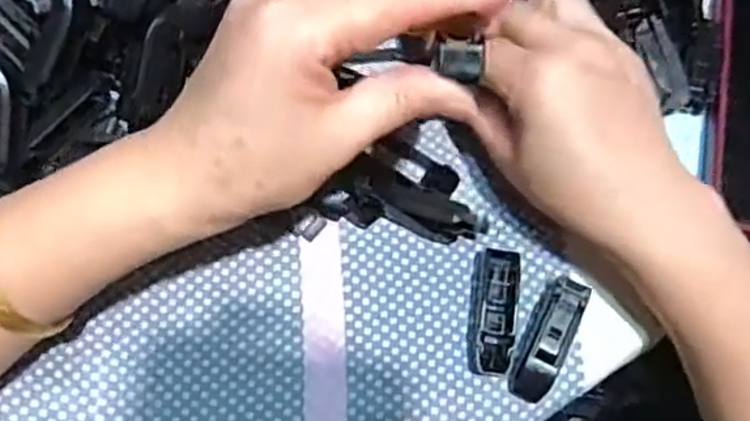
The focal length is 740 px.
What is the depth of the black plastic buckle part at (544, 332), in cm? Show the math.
Edges: (573, 279), (521, 399)
True size ≈ 5.7 cm
Apparent size = √((573 - 521)² + (399 - 279)²) = 131 px
Distance = focal length × true size / apparent size = 740 × 5.7 / 131 = 32.2 cm
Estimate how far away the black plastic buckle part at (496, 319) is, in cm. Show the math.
Edges: (498, 249), (486, 374)
True size ≈ 5.7 cm
Apparent size = √((498 - 486)² + (374 - 249)²) = 126 px
Distance = focal length × true size / apparent size = 740 × 5.7 / 126 = 33.5 cm
